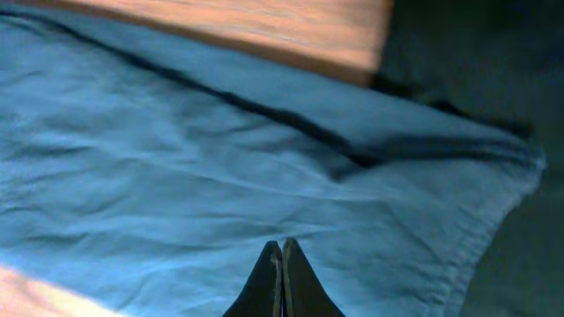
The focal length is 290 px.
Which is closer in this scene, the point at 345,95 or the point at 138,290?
the point at 345,95

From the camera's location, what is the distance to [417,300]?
24.9cm

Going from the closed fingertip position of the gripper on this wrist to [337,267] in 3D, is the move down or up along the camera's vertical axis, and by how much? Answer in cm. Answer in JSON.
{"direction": "down", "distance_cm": 6.1}

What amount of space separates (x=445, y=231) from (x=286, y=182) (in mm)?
137

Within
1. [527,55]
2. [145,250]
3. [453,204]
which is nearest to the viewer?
[527,55]

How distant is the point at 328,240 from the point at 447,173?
0.359 feet

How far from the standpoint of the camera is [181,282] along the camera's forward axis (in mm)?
264

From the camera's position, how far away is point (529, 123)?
0.202 meters

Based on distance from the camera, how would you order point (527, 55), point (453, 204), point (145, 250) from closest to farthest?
point (527, 55) → point (453, 204) → point (145, 250)

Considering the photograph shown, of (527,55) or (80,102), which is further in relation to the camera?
(80,102)

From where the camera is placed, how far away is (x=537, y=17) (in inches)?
7.16

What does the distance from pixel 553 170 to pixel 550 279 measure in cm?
9.7

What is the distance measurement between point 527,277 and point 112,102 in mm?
372

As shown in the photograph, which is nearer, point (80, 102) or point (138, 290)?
point (80, 102)

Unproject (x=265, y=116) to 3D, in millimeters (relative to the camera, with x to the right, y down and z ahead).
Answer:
(-11, -32, 223)

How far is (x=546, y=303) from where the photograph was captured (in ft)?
0.785

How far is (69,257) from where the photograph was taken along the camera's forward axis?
26.7cm

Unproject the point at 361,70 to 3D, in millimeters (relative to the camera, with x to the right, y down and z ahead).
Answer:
(60, -64, 208)

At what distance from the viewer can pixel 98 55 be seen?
225 millimetres

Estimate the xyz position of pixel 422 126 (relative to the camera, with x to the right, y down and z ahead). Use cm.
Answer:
(10.8, -2.3, 21.5)

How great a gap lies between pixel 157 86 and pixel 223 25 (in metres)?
0.070

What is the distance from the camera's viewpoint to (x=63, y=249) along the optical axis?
0.266 meters

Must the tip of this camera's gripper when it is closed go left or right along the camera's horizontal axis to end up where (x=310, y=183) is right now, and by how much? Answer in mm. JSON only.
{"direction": "right", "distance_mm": 26}

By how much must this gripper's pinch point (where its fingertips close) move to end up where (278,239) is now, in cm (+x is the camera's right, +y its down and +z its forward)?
(0.0, 3.6, 15.1)

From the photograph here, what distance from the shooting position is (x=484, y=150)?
0.214 meters

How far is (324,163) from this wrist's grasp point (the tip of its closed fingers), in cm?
14.1

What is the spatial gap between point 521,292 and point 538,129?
14.1 cm
